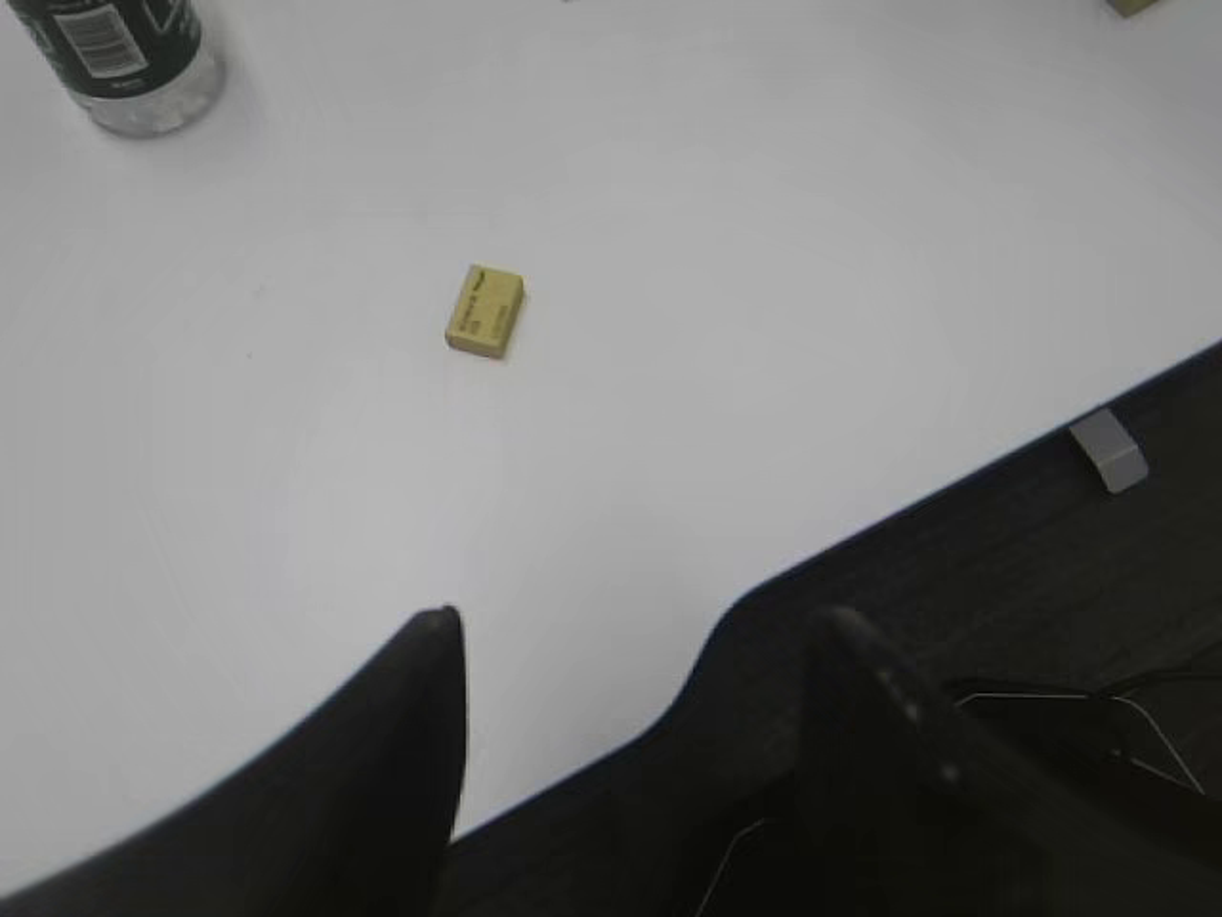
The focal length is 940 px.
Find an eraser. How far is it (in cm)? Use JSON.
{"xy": [484, 310], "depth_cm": 35.2}
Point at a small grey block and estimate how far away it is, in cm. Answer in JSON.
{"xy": [1108, 447], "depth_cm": 103.6}
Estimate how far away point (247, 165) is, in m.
0.388
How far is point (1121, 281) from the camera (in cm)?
37.7
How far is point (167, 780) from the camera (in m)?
0.295
